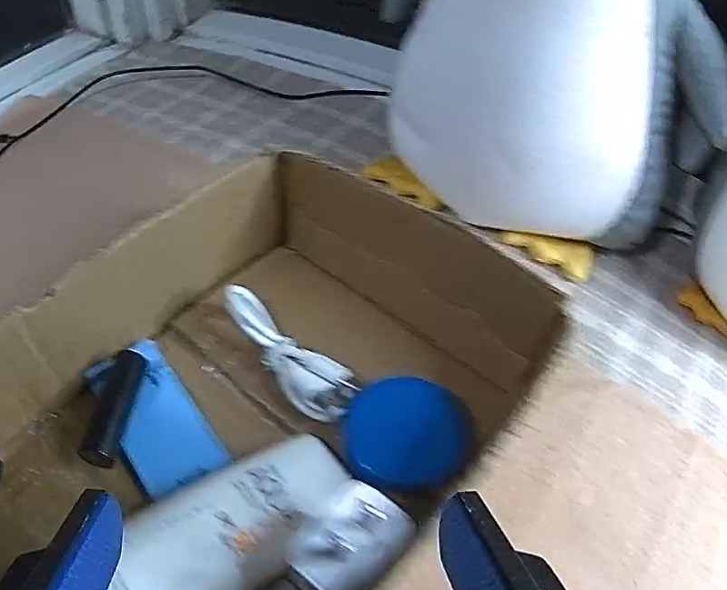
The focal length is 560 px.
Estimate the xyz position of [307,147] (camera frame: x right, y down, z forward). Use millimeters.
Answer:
(-37, -105, 389)

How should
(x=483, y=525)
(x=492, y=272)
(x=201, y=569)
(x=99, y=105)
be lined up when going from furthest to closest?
(x=99, y=105), (x=492, y=272), (x=201, y=569), (x=483, y=525)

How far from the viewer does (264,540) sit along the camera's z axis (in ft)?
0.574

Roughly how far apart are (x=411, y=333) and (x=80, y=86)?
1.344ft

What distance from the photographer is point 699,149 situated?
271mm

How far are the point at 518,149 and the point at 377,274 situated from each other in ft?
0.325

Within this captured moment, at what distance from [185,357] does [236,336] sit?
1.03 inches

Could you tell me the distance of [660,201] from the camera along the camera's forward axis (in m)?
0.299

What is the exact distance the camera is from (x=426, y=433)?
21.5 cm

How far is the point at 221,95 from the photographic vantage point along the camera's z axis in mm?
443

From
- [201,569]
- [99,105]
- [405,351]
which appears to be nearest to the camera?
[201,569]

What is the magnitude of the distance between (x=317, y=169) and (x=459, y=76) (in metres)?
0.095

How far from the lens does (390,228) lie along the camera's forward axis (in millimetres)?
256

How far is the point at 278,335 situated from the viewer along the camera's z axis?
0.802ft

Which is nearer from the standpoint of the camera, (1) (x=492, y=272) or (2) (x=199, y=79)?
(1) (x=492, y=272)

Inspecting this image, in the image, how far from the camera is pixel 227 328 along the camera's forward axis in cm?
26.2

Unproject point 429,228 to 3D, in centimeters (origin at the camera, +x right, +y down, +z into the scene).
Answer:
(2.9, -2.9, 24.1)

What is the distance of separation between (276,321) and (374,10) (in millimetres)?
326

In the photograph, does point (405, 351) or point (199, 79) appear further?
point (199, 79)

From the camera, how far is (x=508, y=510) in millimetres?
217

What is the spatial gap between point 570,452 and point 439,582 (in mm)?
86

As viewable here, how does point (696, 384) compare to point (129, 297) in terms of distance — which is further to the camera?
point (696, 384)

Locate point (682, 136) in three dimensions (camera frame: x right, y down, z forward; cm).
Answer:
(18.6, -9.4, 27.7)
